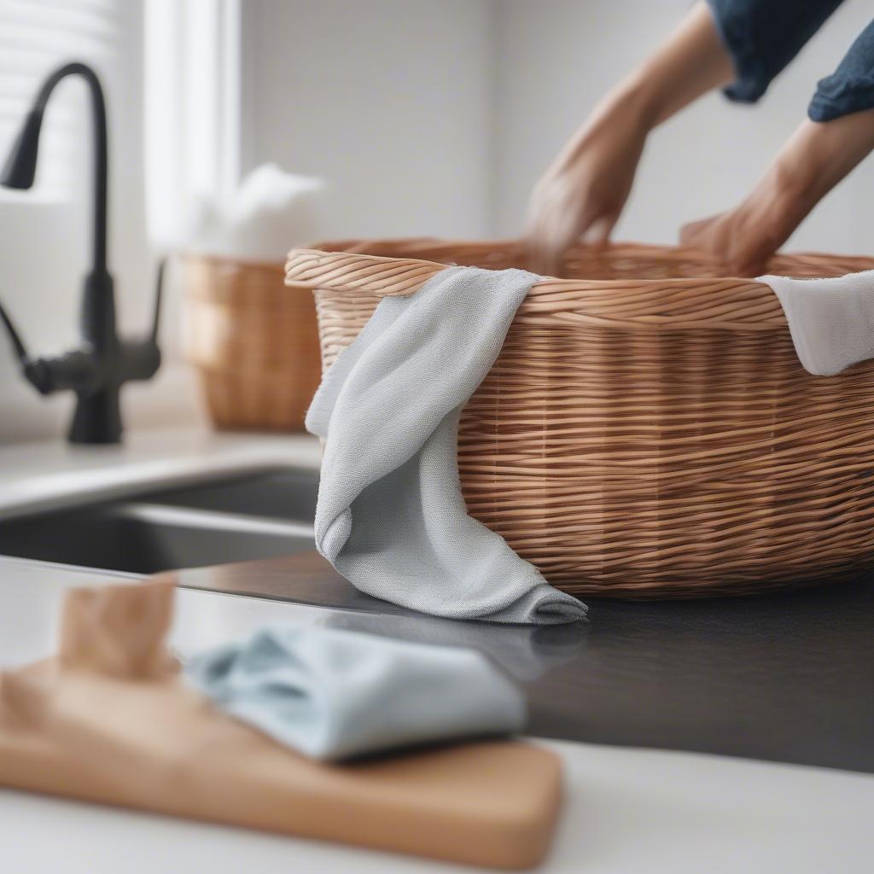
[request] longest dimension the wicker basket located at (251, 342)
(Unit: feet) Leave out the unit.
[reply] 0.7
